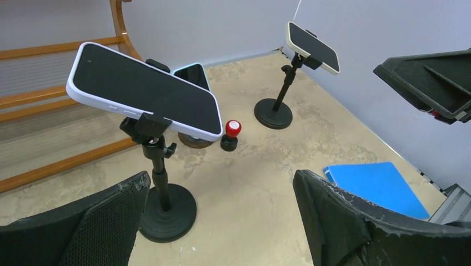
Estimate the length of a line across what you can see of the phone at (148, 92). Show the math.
Actual size ~ 14.8 cm
Endpoints: (72, 67), (220, 117)
Apparent size = sqrt((220 - 72)**2 + (117 - 67)**2) = 156 px
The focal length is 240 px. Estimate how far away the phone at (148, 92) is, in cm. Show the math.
Depth = focal length * actual size / apparent size = 240 * 14.8 / 156 = 22.8 cm
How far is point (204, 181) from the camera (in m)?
0.512
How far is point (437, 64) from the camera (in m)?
0.223
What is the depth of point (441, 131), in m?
0.631
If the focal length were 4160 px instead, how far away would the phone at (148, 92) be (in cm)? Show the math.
Depth = focal length * actual size / apparent size = 4160 * 14.8 / 156 = 394.7 cm
